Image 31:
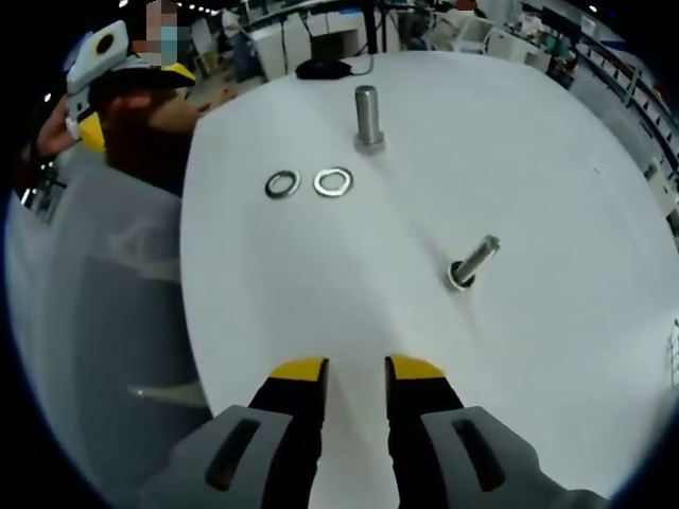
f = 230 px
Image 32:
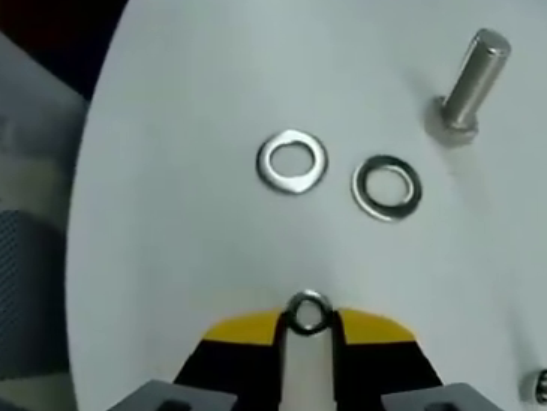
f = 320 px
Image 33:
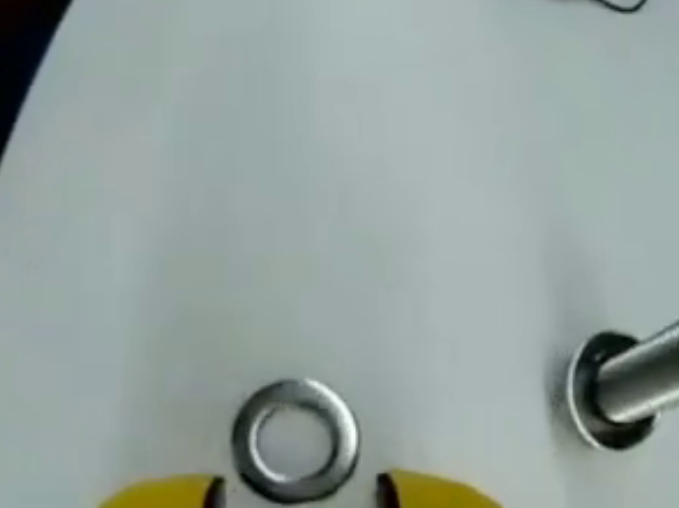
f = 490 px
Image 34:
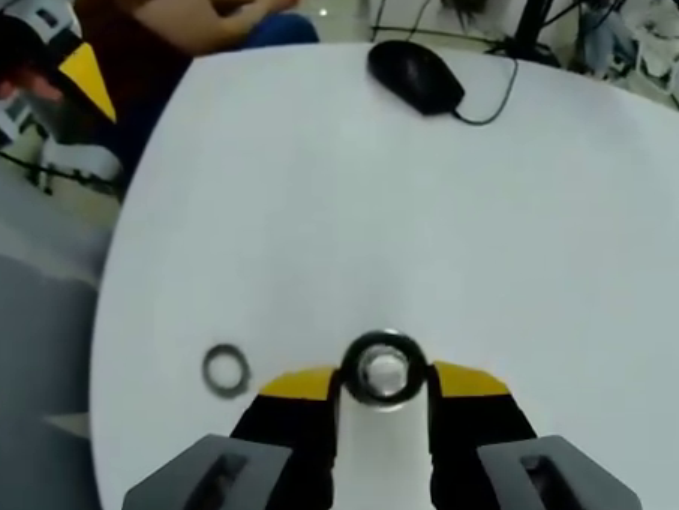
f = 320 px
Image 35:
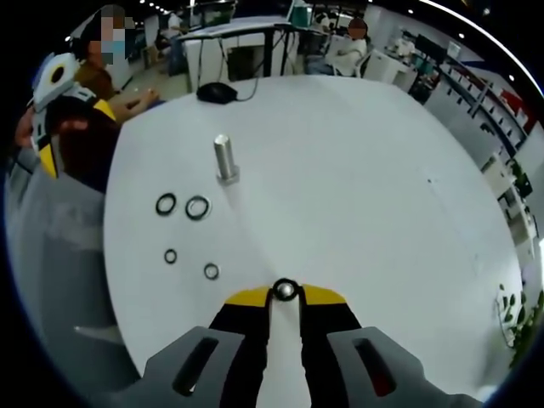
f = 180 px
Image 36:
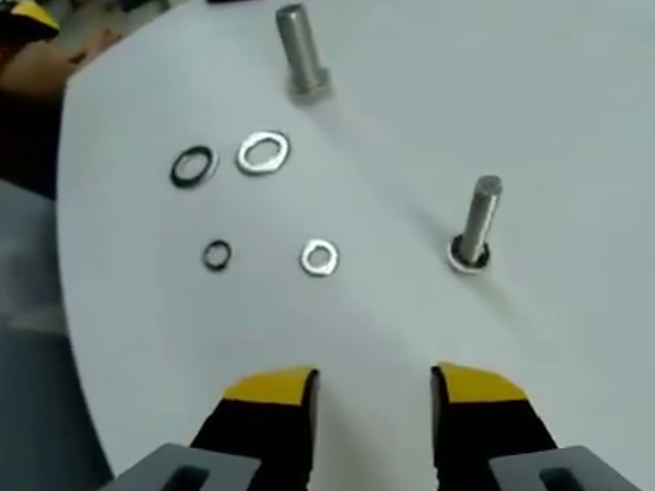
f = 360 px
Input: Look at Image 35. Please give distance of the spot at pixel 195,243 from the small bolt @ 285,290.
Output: roughly 0.127 metres
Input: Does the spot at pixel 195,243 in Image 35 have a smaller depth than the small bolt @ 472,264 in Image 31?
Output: nope
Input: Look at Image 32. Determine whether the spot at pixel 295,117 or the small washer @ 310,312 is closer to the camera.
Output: the small washer @ 310,312
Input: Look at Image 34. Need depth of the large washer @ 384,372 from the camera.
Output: roughly 0.130 metres
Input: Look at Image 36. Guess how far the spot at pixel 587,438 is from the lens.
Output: roughly 0.110 metres
